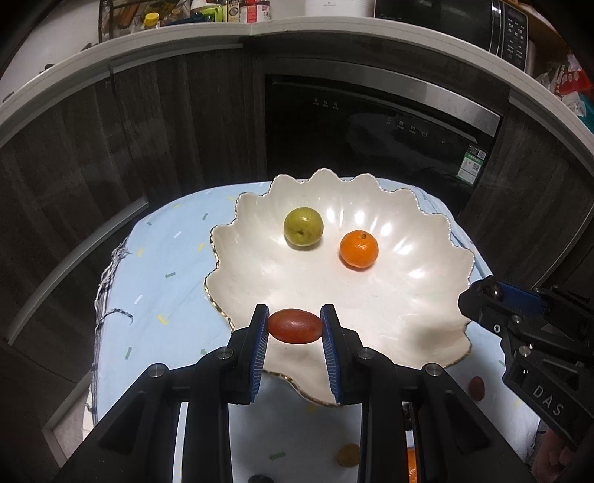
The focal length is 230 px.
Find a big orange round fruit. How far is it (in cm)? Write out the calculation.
Position in the image: (359, 249)
Edge pixels: (341, 240), (376, 258)
Apparent size = √((376 - 341)² + (258 - 240)²) = 39 px
Real size ≈ 4.6 cm
Depth = focal length × real size / apparent size = 230 × 4.6 / 39 = 27.1 cm
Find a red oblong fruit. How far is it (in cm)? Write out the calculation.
Position in the image: (291, 326)
Edge pixels: (294, 308), (294, 343)
Apparent size = 343 - 308 = 35 px
Real size ≈ 1.8 cm
Depth = focal length × real size / apparent size = 230 × 1.8 / 35 = 11.8 cm
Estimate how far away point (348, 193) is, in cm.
30.2
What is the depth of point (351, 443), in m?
0.142
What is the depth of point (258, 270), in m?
0.250
